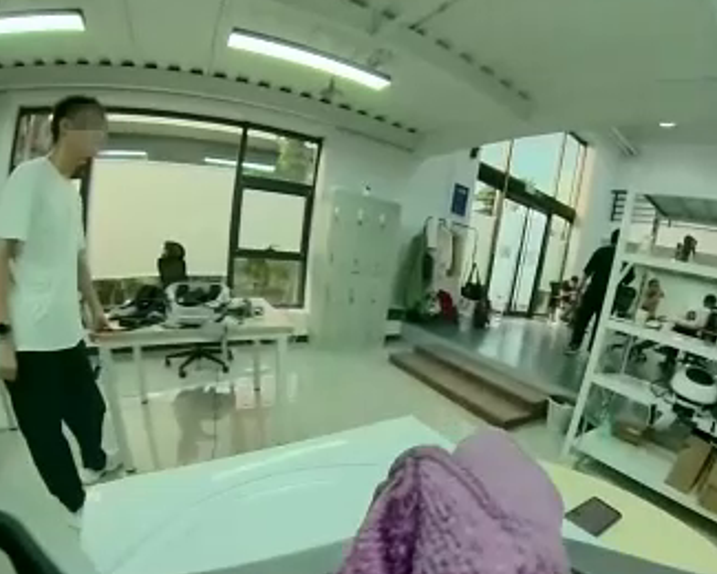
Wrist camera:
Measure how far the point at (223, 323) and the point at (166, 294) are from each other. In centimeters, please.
It comes to 44.4 centimeters.

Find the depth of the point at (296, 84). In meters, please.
About 3.625 meters.

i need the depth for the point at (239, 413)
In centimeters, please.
About 243.4 centimeters.

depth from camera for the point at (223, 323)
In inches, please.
It's roughly 67.6 inches from the lens.

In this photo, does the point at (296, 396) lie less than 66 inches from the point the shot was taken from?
Nope.

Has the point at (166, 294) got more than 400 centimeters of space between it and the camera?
Nope.

